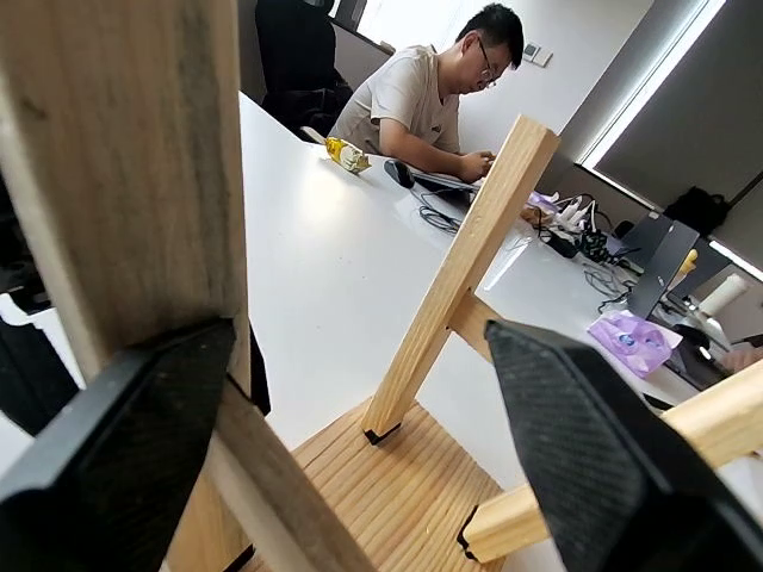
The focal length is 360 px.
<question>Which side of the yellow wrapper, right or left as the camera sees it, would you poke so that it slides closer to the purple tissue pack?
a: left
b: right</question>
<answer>a</answer>
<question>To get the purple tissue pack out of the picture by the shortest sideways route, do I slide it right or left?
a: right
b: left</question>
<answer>a</answer>
